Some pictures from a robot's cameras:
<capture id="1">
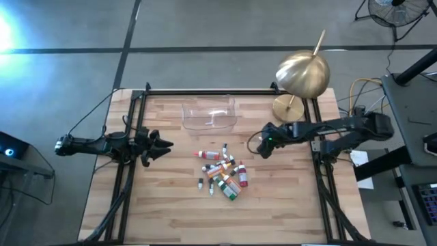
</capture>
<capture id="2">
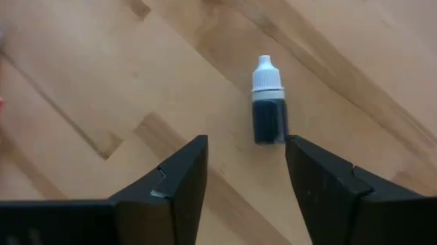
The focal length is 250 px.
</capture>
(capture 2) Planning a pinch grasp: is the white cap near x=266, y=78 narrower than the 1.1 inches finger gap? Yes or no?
Yes.
